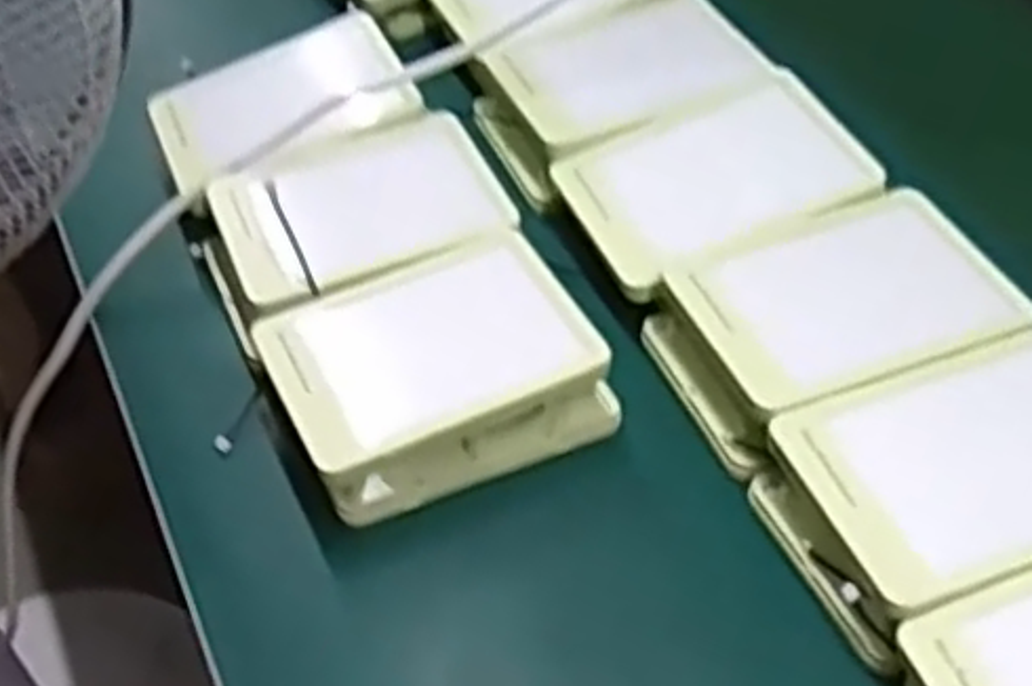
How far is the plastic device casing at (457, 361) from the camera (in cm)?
55.2
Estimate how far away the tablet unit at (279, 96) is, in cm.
66.4
